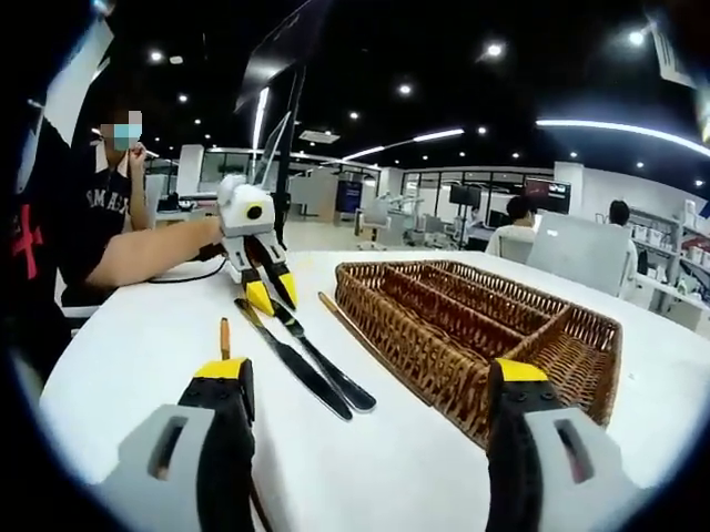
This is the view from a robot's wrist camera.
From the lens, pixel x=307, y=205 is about 536 centimeters away.
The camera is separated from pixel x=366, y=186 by 546 centimeters.
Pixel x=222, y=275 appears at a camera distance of 37 centimeters.
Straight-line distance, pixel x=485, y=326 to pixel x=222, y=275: 42 centimeters.
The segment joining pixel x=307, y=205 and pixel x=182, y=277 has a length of 532 centimeters.
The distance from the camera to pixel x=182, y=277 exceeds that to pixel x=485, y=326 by 11 centimeters.
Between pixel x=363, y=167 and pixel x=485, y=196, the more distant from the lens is pixel x=363, y=167.
